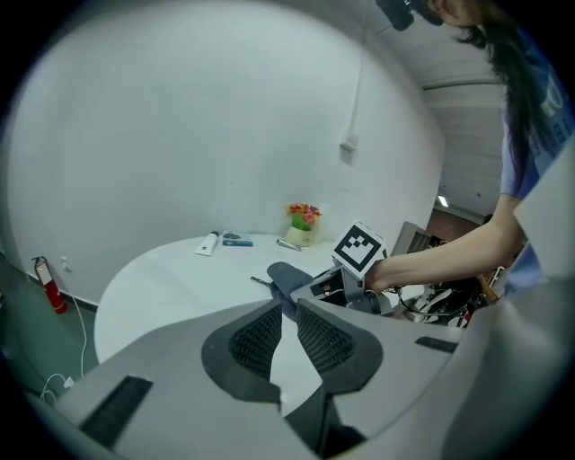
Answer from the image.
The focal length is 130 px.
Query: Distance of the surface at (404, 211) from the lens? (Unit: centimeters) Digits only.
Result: 108.1
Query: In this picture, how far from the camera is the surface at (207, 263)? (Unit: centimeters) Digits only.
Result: 34.6
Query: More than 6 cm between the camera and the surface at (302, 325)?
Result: yes
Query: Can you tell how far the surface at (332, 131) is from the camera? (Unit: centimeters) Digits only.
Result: 59.0
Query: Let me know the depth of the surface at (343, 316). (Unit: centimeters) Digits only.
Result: 7.6
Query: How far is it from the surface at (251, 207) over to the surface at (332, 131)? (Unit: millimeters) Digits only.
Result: 573
